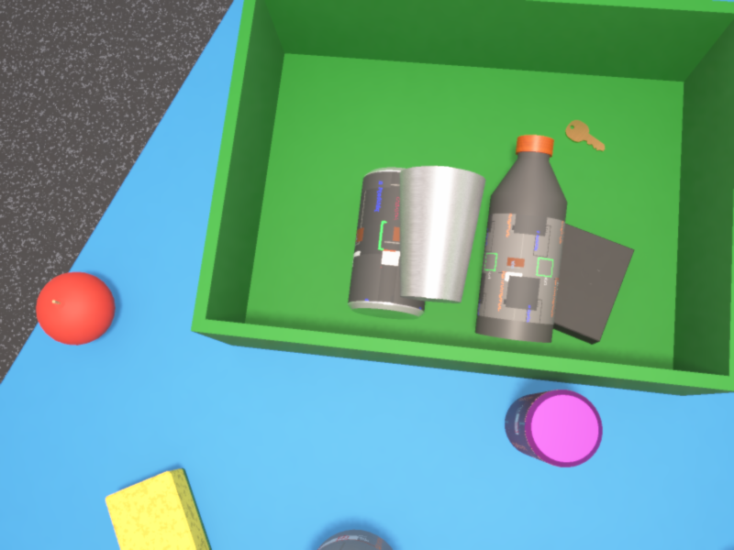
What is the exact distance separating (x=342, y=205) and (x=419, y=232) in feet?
0.47

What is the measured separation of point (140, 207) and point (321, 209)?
0.576ft

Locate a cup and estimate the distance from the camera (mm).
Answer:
[437,231], 542 mm

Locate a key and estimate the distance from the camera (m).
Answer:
[583, 135], 0.663 m

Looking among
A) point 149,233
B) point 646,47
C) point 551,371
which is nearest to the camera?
point 551,371

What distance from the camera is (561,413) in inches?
19.45

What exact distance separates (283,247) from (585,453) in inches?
12.75

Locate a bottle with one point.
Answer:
[523, 247]

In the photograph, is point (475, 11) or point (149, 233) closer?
point (475, 11)

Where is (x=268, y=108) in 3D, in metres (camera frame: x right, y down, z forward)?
(-0.091, -0.154, 0.663)

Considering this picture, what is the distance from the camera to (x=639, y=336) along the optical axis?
2.060 ft

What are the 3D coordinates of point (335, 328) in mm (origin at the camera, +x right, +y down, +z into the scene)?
(-29, 49, 649)

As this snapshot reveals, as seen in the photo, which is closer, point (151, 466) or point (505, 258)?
point (505, 258)

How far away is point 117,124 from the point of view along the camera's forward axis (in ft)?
5.52

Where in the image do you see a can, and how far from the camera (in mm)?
(554, 427), 493 mm

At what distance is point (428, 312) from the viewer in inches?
25.43

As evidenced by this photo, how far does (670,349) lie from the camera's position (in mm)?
624

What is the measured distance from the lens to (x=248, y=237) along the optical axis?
0.64 meters

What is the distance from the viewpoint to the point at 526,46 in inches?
25.15

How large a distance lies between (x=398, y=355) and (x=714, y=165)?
29.5 centimetres

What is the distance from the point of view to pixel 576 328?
0.60 meters
